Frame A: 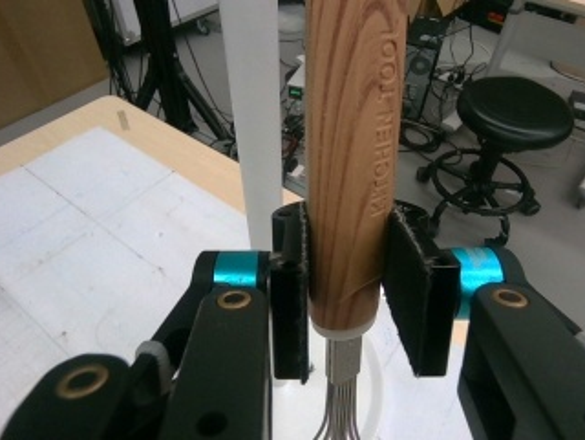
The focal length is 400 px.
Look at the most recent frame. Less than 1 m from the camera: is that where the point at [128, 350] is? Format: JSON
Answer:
{"result": true}
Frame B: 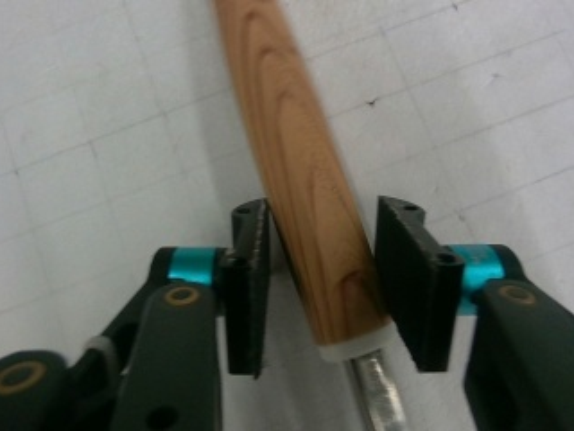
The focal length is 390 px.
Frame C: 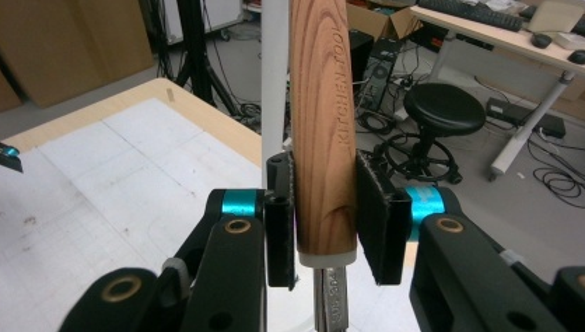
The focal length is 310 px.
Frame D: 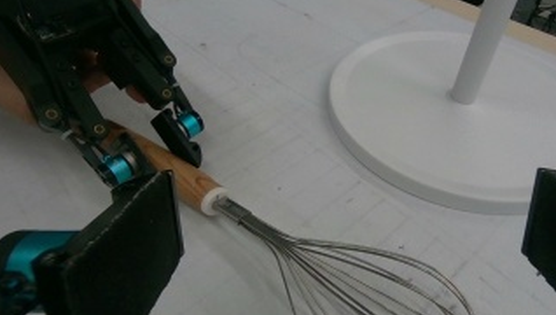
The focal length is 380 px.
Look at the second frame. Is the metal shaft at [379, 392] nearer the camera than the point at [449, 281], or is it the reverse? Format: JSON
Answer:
{"result": "point at [449, 281]"}
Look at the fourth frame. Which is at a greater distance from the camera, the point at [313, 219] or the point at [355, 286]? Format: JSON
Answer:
{"result": "point at [313, 219]"}
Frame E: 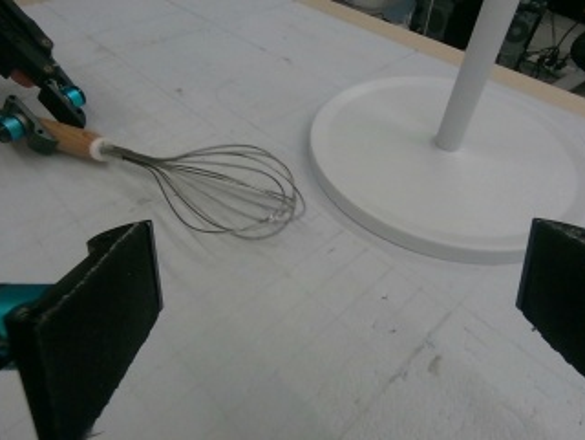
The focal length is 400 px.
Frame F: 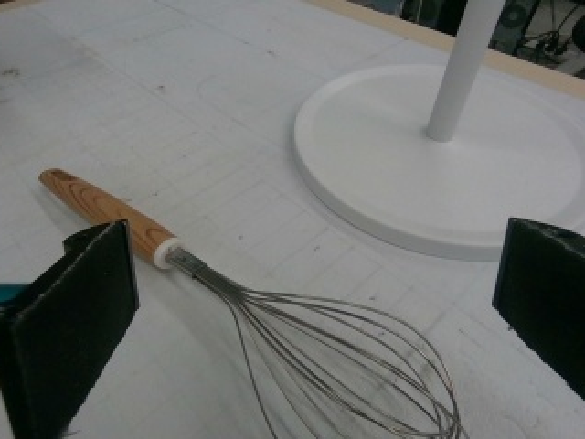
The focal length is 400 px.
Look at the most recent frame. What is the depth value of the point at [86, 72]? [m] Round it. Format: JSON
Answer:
{"result_m": 0.4}
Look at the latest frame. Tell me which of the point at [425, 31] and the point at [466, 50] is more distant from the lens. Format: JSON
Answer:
{"result": "point at [425, 31]"}
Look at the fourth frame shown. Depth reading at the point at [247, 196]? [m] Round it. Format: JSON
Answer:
{"result_m": 0.2}
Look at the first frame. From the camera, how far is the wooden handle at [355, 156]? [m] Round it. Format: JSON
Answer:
{"result_m": 0.1}
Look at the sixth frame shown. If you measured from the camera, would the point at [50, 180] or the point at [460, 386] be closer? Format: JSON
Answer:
{"result": "point at [460, 386]"}
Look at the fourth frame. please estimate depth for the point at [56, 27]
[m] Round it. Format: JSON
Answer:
{"result_m": 0.2}
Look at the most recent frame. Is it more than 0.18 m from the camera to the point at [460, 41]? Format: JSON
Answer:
{"result": true}
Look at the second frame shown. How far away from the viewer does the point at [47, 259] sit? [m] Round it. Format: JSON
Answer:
{"result_m": 0.1}
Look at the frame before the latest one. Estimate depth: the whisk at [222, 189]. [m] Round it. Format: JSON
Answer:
{"result_m": 0.3}
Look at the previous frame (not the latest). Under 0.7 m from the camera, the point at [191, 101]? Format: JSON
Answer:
{"result": true}
